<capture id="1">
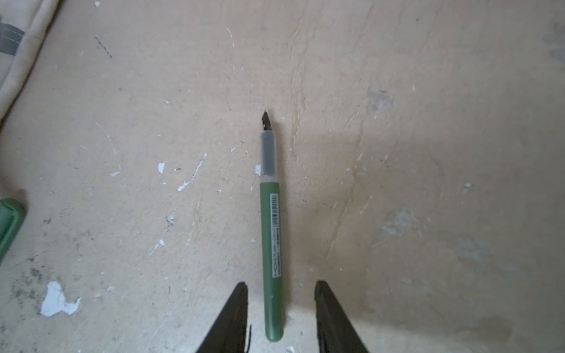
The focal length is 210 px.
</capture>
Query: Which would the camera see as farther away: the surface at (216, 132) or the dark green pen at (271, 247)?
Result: The surface at (216, 132)
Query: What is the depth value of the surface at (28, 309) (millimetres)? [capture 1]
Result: 147 millimeters
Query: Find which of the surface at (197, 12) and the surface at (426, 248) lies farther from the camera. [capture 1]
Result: The surface at (197, 12)
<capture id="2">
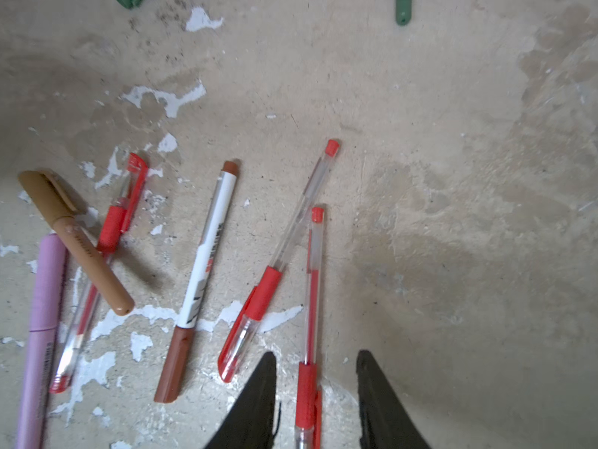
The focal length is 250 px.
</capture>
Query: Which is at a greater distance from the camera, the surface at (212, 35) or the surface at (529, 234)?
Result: The surface at (212, 35)
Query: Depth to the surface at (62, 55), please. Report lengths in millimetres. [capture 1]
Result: 182 millimeters
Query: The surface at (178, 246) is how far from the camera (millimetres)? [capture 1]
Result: 139 millimeters
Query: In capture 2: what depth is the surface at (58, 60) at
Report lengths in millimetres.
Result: 219 millimeters
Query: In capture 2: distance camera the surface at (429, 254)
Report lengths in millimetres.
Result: 146 millimeters
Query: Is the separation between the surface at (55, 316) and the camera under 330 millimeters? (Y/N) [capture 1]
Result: Y
